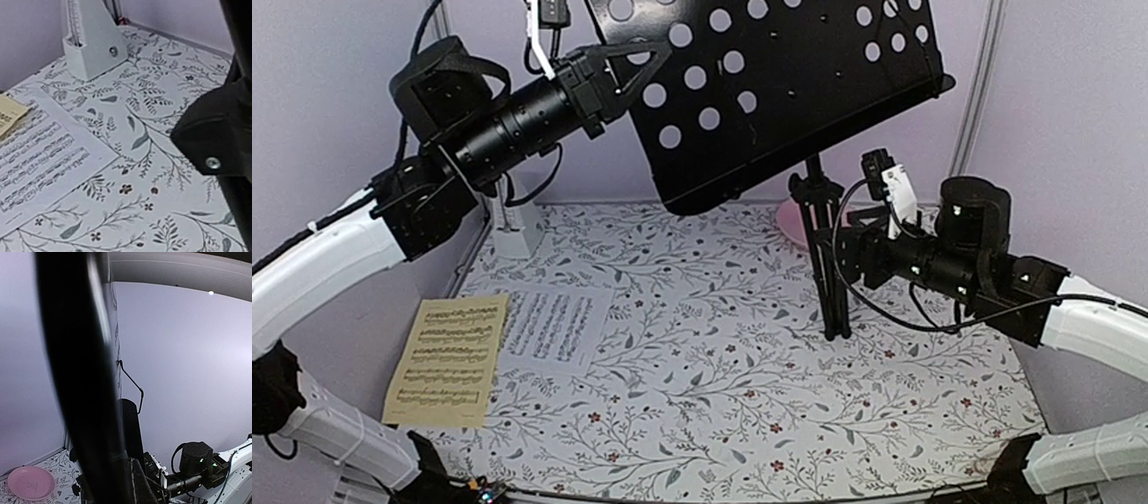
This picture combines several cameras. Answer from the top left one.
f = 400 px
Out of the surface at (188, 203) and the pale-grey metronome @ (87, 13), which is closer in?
surface at (188, 203)
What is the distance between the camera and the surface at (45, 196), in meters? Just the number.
0.541
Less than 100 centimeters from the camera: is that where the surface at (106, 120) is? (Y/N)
Y
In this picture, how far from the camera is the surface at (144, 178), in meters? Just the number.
0.527
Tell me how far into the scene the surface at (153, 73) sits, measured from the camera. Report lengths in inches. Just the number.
28.2
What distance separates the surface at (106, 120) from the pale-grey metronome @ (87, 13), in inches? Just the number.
7.9
